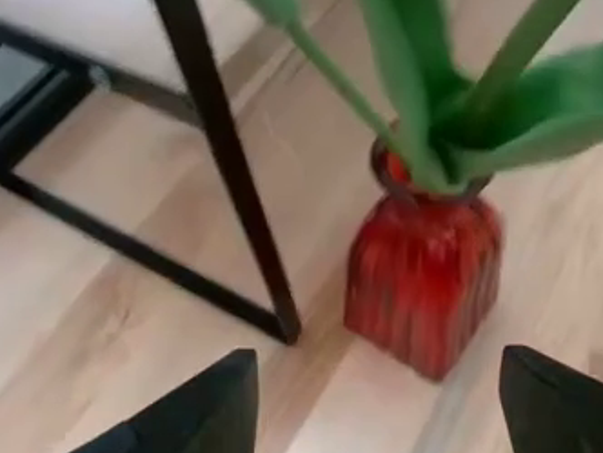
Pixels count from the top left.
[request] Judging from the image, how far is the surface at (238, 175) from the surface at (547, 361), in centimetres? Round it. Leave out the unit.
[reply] 10
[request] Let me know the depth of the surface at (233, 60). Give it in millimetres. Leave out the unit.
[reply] 155
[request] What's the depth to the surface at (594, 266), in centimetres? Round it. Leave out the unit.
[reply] 27
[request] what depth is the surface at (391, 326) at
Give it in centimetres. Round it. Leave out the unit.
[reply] 23
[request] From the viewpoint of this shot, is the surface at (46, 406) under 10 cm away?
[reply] no
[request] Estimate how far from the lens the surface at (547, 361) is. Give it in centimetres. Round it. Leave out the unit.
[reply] 9
